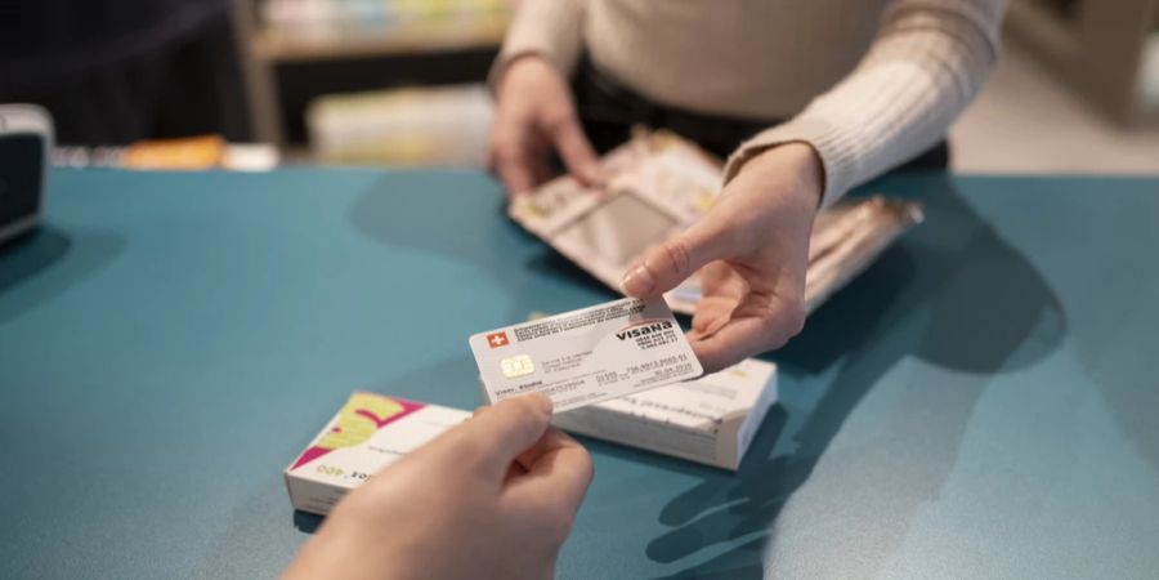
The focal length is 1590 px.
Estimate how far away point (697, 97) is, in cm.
90.6
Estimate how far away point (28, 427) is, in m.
0.711
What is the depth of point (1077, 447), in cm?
67.5
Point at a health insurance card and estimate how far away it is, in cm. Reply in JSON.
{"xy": [586, 355], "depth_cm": 63.0}
